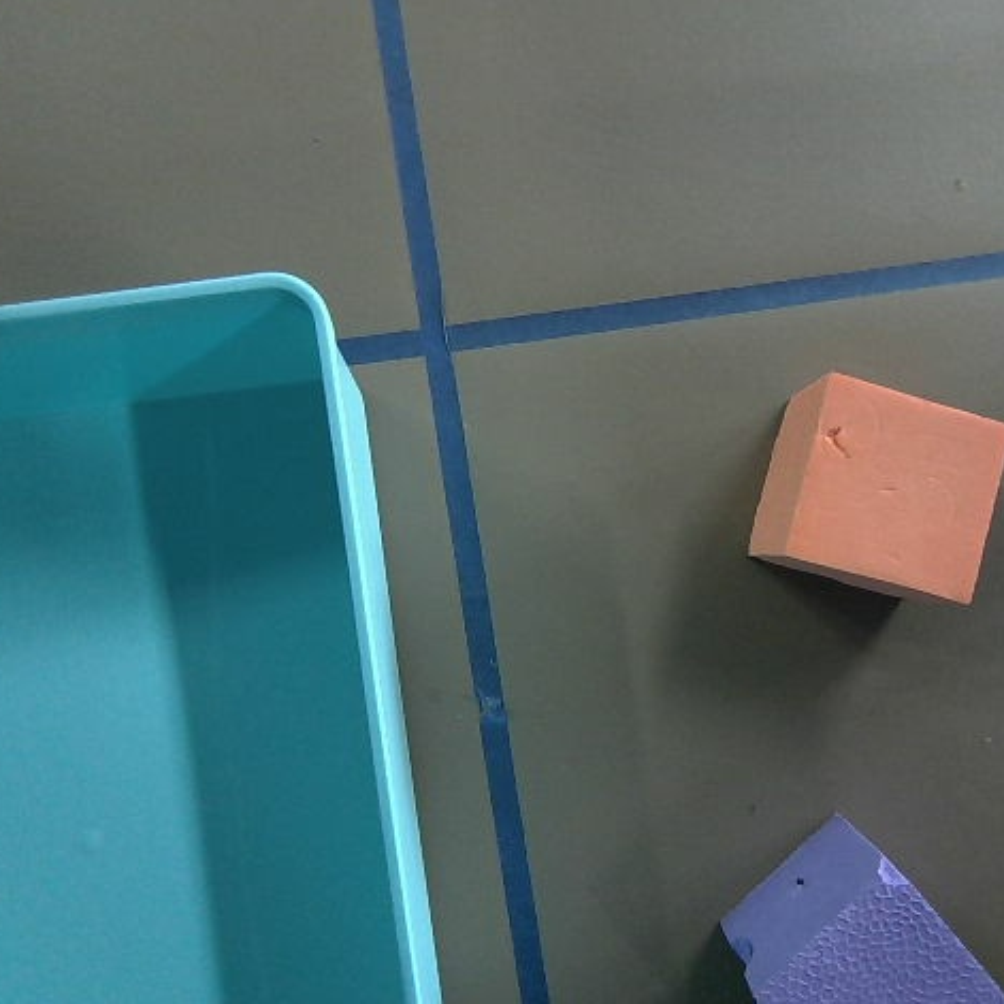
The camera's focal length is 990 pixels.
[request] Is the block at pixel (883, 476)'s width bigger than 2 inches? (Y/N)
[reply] Y
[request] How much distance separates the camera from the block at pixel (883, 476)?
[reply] 0.315 metres
